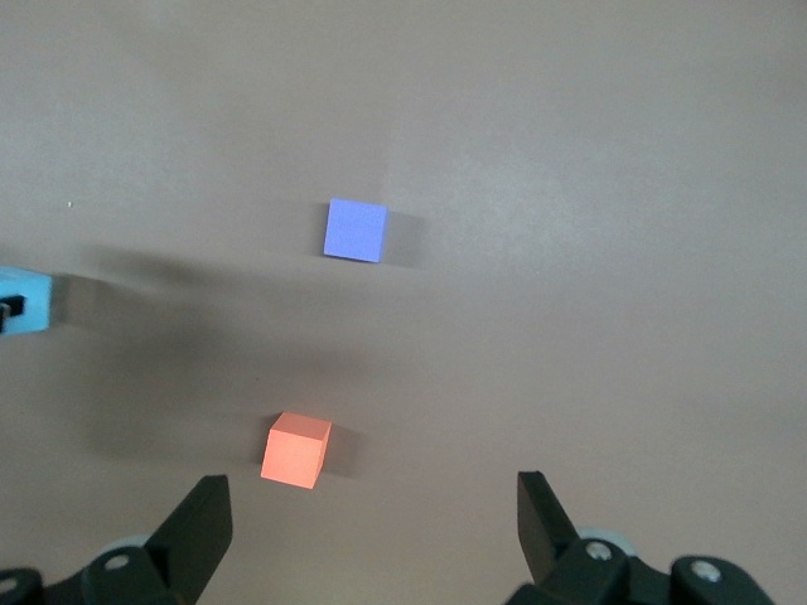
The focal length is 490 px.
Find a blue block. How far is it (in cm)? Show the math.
Location: (357, 223)
Opposite edges: (352, 259), (360, 202)
Span in pixels = √((360 - 352)² + (259 - 202)²) = 58 px
True span ≈ 6.1 cm
Depth = focal length × true span / span in pixels = 490 × 6.1 / 58 = 51.5 cm
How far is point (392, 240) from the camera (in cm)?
57.9
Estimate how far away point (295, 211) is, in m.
0.58
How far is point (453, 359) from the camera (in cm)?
59.7
